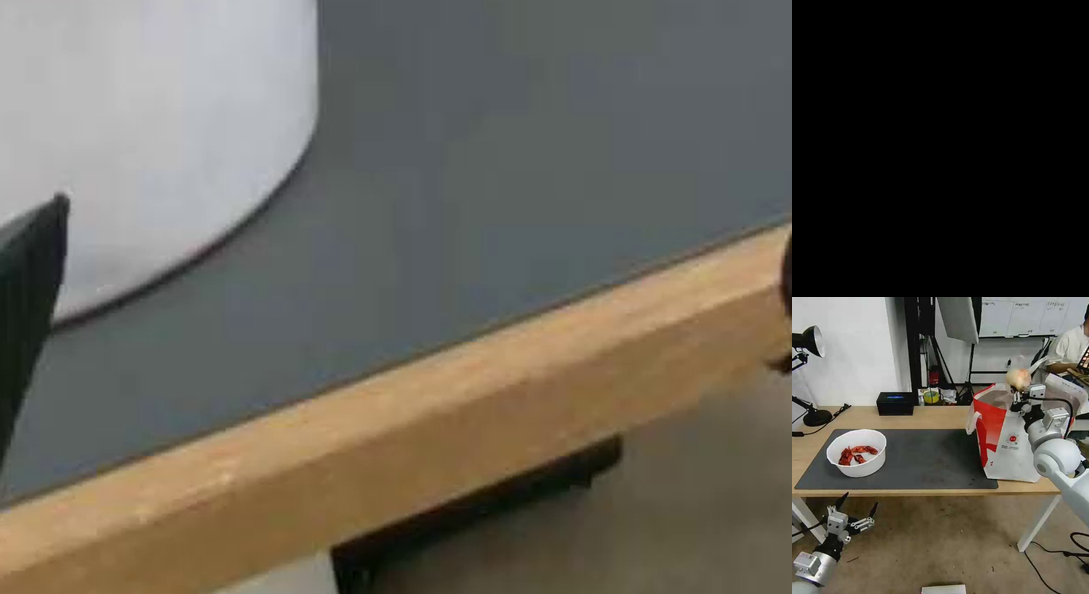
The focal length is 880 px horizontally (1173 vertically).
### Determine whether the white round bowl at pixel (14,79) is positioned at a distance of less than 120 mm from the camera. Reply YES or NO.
NO

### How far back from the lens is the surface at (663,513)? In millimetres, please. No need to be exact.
1276 mm

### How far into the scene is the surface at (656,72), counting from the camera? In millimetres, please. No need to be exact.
336 mm

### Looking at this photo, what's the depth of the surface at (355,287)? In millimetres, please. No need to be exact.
266 mm

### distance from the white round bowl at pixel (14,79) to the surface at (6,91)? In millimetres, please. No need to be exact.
4 mm

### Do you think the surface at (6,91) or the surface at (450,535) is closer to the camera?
The surface at (6,91)

